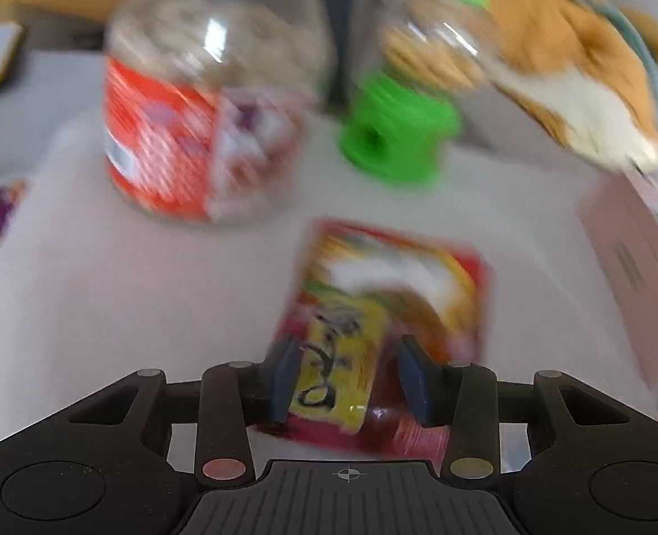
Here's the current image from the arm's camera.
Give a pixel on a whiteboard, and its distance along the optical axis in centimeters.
I'd need a view that shows the whiteboard, and this one doesn't.
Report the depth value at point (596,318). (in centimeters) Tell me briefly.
Maybe 25.6 cm.
